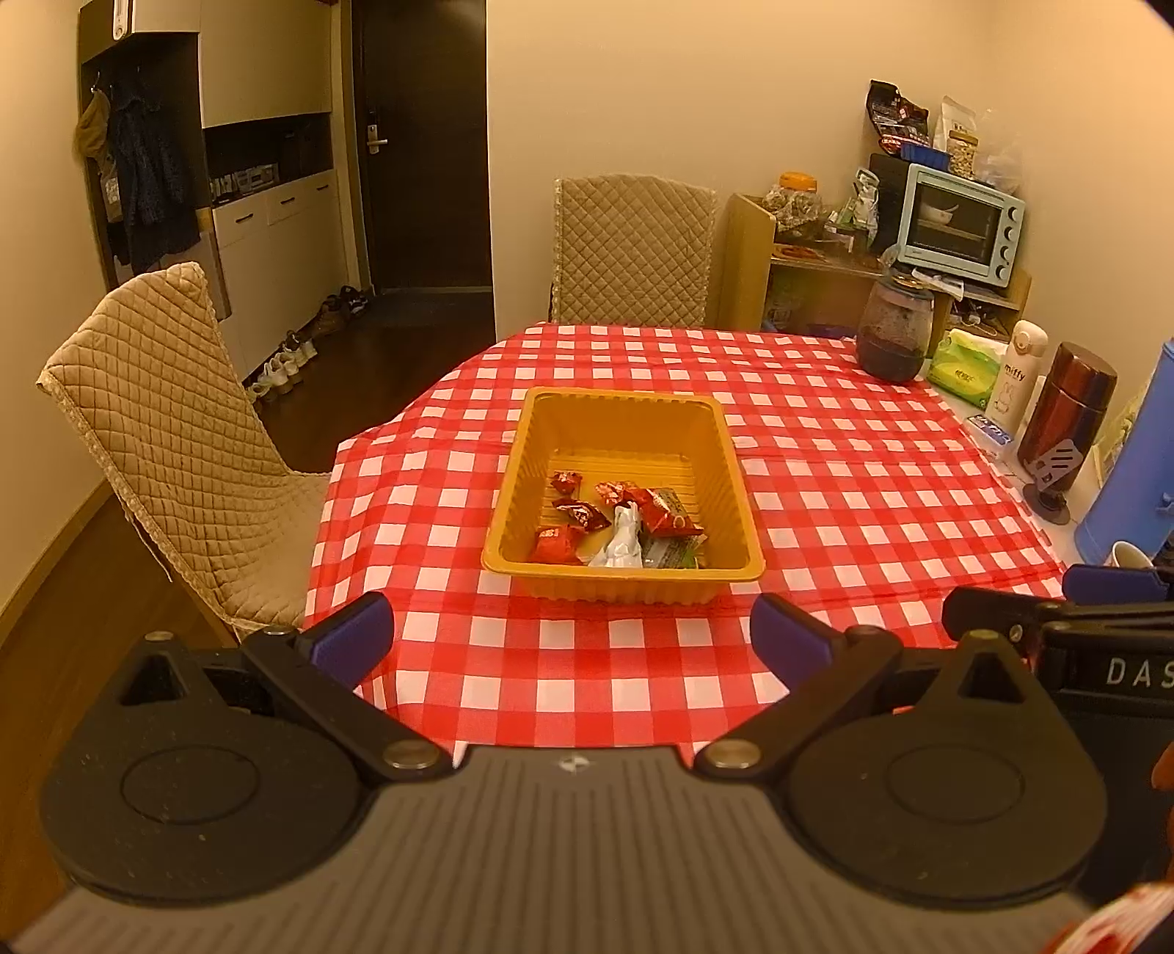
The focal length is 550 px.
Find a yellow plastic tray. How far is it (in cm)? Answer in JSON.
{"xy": [605, 435], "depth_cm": 62.2}
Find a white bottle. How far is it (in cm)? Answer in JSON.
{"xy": [1029, 339], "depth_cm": 58.8}
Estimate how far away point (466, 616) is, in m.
0.44
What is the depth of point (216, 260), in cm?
184.9
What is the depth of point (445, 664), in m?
0.40
